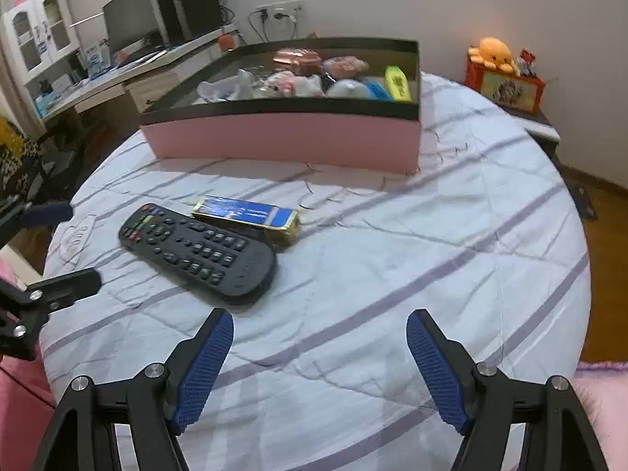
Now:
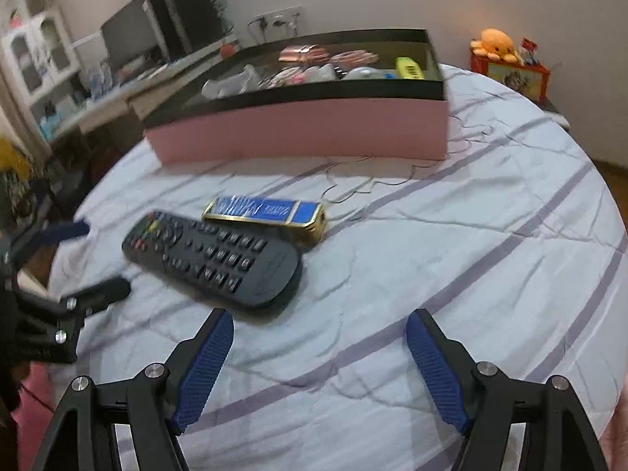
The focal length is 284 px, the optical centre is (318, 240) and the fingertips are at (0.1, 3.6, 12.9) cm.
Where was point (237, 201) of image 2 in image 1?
[222, 202]
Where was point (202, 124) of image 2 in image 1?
[195, 125]
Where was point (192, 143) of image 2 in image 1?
[185, 142]
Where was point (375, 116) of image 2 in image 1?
[353, 132]
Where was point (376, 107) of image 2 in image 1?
[354, 124]
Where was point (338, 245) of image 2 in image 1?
[308, 247]
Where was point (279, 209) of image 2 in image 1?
[258, 212]
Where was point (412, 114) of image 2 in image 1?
[386, 132]
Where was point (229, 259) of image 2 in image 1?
[214, 255]
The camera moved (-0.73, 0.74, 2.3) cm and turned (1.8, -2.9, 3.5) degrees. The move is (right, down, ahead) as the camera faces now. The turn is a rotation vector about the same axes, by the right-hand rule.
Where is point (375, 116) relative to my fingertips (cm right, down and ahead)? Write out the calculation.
In image 1: (353, 132)
Lens distortion: too large to triangulate
Depth ≈ 17.4 cm
Right of the camera ≈ 3.8 cm
Down from the camera ≈ -8.3 cm
From the fingertips = (right, down, depth) - fingertips = (3.8, -8.3, 17.4) - (0.1, 3.6, 12.9) = (3.7, -11.9, 4.5) cm
If I closed now, would that point be between the fingertips? no
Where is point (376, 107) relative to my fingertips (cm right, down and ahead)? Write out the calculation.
In image 1: (354, 124)
Lens distortion: too large to triangulate
Depth ≈ 16.8 cm
Right of the camera ≈ 3.8 cm
Down from the camera ≈ -8.7 cm
From the fingertips = (right, down, depth) - fingertips = (3.8, -8.7, 16.8) - (0.1, 3.6, 12.9) = (3.7, -12.3, 3.9) cm
If I closed now, would that point be between the fingertips? no
